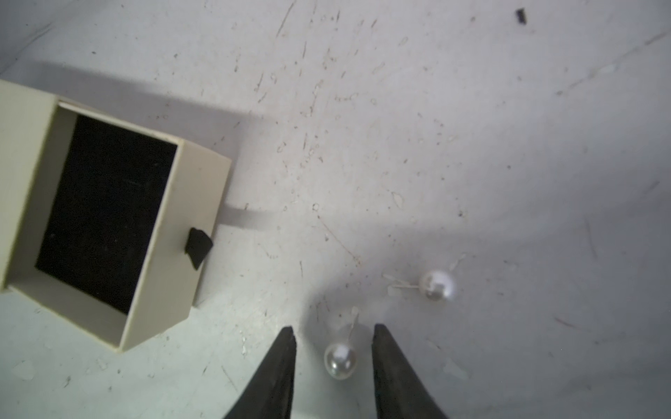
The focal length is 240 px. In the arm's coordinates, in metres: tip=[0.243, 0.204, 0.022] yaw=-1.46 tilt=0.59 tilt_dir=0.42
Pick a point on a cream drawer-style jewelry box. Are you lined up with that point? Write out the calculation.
Cream drawer-style jewelry box: pixel (110, 189)
Going straight down, the gripper lands at: (336, 329)
Error right in the image ≈ -0.100 m
Error up in the image ≈ 0.057 m
Image right, in the arm's axes = (cos(yaw), sin(yaw)) = (cos(-1.46), sin(-1.46)) = (0.111, -0.994)
Image up, in the arm's axes = (-sin(yaw), cos(yaw)) = (0.994, 0.111)
Move = error right · image right + error up · image up = -0.100 · (0.111, -0.994) + 0.057 · (0.994, 0.111) = (0.046, 0.106) m
New position = tip + move = (0.243, 0.204) + (0.046, 0.106) = (0.289, 0.310) m
Length of the move = √(0.046² + 0.106²) = 0.116 m
Lined up (within 0.02 m)? 0.116 ≥ 0.02, so no
